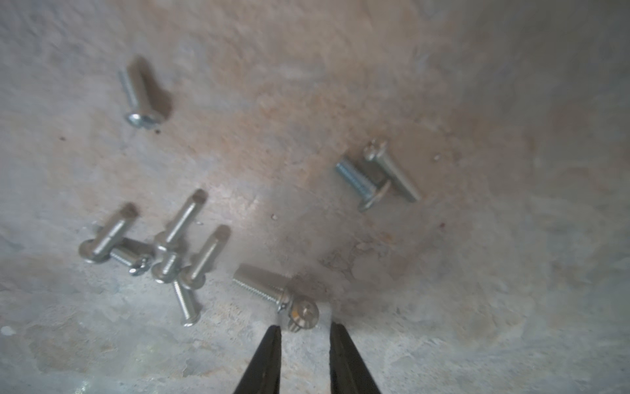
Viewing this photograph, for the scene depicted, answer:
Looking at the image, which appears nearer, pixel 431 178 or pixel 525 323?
pixel 431 178

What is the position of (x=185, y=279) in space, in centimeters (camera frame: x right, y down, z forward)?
(-4.9, 2.7, 9.1)

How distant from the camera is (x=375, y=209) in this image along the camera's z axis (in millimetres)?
74

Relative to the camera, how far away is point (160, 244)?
0.267 feet

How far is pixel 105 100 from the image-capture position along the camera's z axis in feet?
0.216

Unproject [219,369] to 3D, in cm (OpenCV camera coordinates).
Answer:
(-4.7, 8.2, 12.1)

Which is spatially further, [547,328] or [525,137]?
[547,328]

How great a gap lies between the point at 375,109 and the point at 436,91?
0.052 ft

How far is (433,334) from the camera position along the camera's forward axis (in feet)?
0.319

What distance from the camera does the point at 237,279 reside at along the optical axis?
8.6 cm

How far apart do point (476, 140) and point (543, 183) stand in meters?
0.026

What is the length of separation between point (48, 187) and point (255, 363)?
0.094m

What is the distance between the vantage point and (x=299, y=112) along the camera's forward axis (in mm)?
63

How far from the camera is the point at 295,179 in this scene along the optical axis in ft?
0.235

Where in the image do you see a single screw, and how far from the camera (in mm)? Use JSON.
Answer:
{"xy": [139, 99], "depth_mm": 61}

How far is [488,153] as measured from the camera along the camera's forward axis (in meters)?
0.064

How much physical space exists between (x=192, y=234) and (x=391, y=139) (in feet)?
0.248
